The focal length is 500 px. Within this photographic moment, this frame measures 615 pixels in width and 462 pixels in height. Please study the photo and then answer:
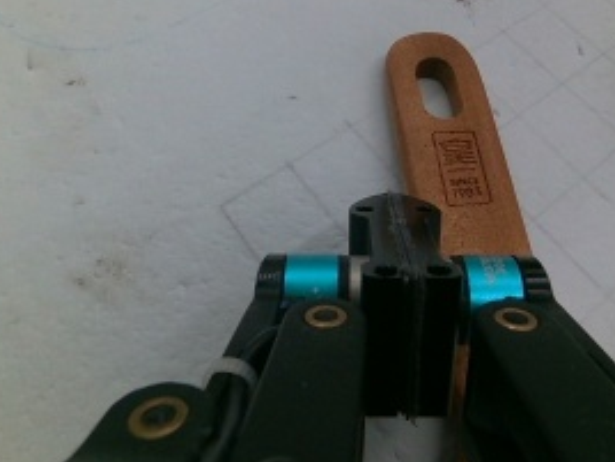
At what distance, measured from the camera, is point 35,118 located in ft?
0.421

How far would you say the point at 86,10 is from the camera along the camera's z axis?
5.68 inches

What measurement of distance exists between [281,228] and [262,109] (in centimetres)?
3.5

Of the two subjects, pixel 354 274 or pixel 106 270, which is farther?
pixel 106 270

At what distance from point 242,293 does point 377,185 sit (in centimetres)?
4.2

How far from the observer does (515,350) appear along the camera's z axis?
0.204 feet

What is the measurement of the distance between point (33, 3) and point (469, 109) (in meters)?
0.126

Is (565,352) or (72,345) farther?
(72,345)

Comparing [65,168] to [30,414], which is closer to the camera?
[30,414]

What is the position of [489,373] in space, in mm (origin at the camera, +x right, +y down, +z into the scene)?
(24, 19, 65)

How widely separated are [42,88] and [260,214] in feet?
0.224

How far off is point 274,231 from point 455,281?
0.053 m

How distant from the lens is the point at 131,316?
4.26 inches

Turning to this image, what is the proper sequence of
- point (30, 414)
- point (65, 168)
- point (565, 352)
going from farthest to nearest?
point (65, 168) → point (30, 414) → point (565, 352)

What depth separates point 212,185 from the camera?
0.398 feet

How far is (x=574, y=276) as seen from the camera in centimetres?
11.2

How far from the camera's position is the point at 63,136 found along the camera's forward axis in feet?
0.415

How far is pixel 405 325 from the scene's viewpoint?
0.075 meters

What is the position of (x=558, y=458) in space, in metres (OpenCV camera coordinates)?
(0.025, 0.023, 0.048)

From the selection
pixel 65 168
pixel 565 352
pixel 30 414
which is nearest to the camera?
pixel 565 352

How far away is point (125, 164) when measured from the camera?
4.86 inches

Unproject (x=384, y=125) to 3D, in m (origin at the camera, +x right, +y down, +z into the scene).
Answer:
(0.020, -0.028, 0.129)

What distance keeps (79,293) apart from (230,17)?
0.284ft
